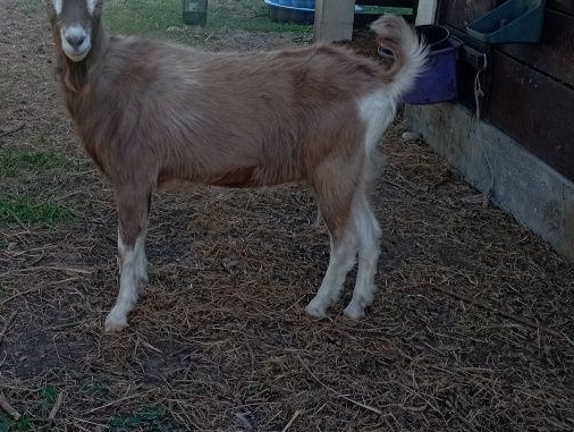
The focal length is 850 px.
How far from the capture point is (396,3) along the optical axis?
906cm

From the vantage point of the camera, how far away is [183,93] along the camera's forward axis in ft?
12.2

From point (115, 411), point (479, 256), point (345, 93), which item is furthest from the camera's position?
point (479, 256)

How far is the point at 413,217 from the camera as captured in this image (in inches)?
197

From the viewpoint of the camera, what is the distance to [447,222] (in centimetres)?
498

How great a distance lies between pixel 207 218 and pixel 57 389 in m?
1.79

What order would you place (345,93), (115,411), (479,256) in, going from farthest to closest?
(479,256)
(345,93)
(115,411)

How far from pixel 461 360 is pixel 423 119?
309 cm

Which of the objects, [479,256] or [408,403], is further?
[479,256]

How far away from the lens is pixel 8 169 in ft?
16.9

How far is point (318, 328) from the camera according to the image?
3.77 m

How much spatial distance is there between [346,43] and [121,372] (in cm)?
568

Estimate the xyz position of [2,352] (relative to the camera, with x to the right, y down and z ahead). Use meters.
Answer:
(-1.15, 0.55, 3.39)

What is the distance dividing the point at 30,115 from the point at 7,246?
228cm

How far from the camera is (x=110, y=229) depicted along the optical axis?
452 centimetres

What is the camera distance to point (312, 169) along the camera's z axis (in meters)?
3.75

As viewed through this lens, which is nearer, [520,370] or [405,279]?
[520,370]

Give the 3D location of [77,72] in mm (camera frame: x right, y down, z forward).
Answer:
(-891, -613, 3525)

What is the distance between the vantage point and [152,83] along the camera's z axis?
3710 millimetres

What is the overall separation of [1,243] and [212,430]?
70.1 inches

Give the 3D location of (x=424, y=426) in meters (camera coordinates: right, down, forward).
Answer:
(0.49, 0.75, 3.18)

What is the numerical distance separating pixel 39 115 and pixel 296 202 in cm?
231

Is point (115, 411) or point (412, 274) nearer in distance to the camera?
point (115, 411)
